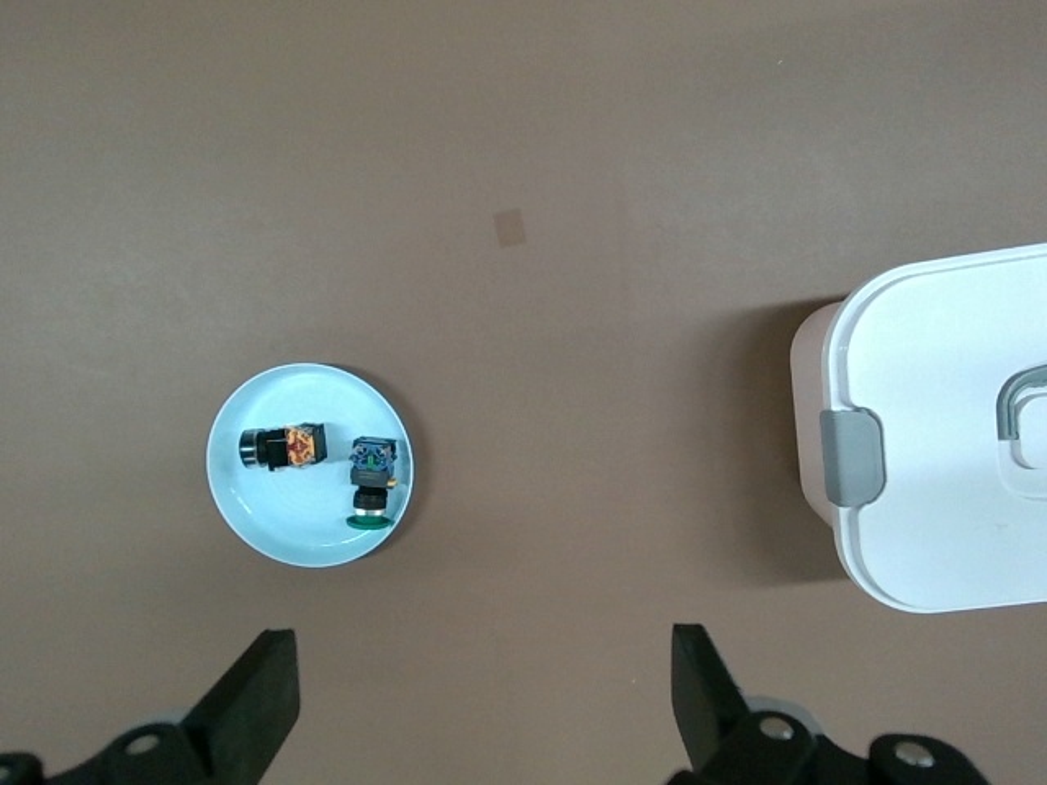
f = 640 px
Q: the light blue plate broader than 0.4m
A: nope
